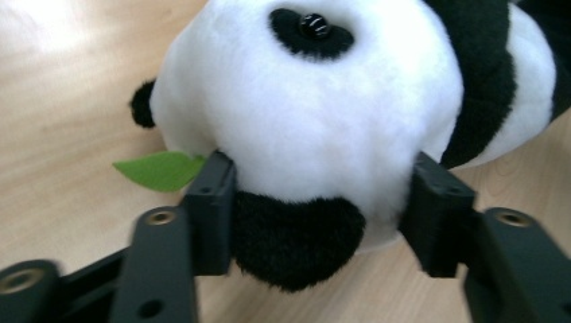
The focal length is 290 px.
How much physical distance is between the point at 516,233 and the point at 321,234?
5.0 cm

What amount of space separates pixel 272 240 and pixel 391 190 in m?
0.039

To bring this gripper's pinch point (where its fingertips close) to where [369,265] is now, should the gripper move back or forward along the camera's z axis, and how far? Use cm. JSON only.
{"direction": "forward", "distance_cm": 6.2}

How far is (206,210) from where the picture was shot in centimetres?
7.0

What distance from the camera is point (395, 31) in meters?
0.096

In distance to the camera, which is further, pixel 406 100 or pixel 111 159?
pixel 111 159

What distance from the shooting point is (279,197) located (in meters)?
0.096

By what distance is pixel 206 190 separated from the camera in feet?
0.239

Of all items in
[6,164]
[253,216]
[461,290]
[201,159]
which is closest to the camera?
[253,216]

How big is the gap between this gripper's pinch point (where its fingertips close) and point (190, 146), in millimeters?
49

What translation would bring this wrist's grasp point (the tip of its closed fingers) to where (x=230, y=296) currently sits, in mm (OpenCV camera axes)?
(-37, 64, 31)

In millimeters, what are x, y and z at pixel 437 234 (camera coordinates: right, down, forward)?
(37, 18, 72)

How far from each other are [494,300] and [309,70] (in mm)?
76

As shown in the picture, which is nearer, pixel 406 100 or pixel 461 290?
pixel 406 100

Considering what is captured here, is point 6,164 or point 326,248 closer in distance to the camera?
point 326,248

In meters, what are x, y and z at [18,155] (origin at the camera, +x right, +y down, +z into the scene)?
(-0.135, -0.003, 0.146)

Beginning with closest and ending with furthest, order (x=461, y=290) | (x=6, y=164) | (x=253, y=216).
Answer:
(x=253, y=216), (x=6, y=164), (x=461, y=290)

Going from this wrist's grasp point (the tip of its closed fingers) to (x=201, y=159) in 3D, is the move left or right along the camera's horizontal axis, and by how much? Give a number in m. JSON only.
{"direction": "left", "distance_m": 0.044}

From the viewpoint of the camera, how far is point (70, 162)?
152 millimetres

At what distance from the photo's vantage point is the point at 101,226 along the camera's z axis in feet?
0.463

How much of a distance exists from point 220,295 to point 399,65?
0.127m

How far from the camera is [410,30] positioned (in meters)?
0.098

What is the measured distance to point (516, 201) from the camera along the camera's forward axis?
0.244 meters

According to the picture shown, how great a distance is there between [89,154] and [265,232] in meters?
0.122

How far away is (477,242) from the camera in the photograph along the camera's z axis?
0.220 feet

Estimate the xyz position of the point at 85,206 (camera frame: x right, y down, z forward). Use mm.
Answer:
(-99, 22, 143)

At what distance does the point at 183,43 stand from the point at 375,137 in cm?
6.9
